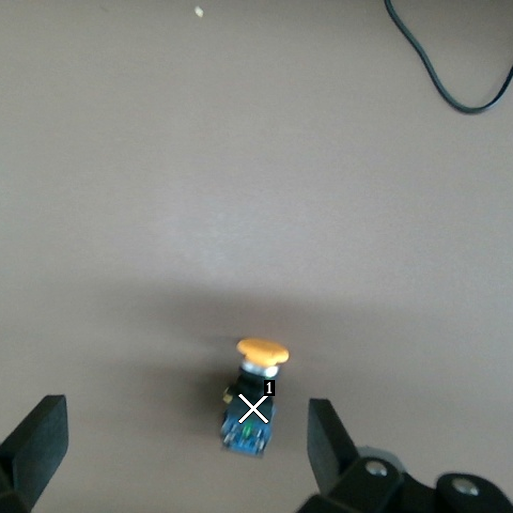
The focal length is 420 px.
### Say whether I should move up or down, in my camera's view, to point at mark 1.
Down.

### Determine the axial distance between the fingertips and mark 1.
126 millimeters.

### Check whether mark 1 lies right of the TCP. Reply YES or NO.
YES.

